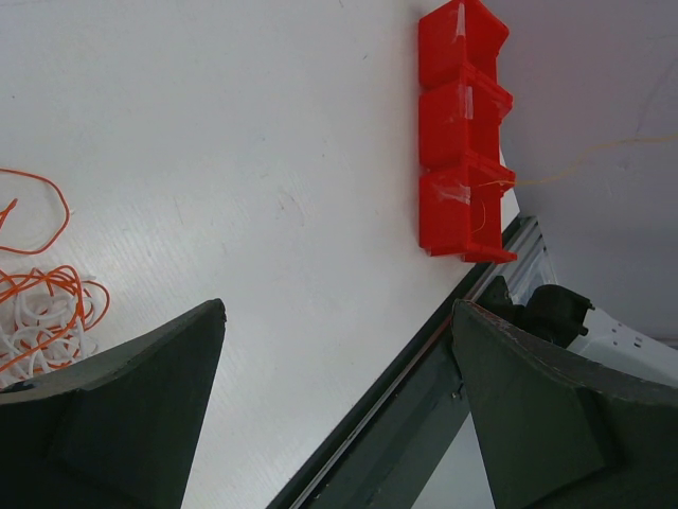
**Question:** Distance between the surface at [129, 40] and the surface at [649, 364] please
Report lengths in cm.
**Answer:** 65 cm.

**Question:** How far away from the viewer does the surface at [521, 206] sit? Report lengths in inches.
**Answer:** 33 in.

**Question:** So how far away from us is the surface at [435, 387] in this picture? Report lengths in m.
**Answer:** 0.57 m.

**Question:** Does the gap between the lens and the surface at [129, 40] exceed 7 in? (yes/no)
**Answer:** Yes.

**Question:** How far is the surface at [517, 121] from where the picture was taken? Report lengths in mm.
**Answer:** 773 mm.

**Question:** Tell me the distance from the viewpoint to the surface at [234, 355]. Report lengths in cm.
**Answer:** 37 cm.

